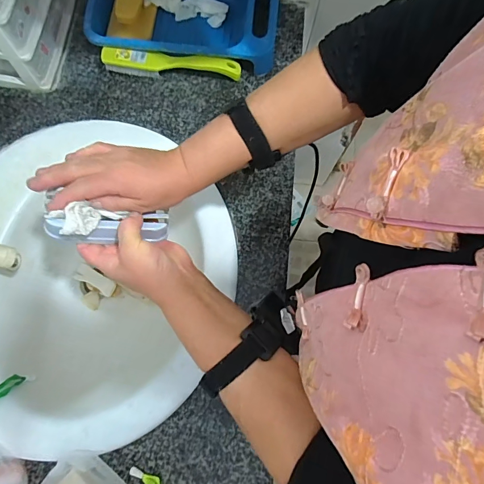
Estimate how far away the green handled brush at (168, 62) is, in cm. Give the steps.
Edge pixels: (100, 59), (241, 72)
Physical span across the view ≈ 24.4 cm
Span in the image = √((241 − 100)² + (72 − 59)²) = 142 px
Focal length ≈ 370 px
Distance from the camera = focal length × physical span ÷ span in the image = 370 × 24.4 ÷ 142 = 63.6 cm
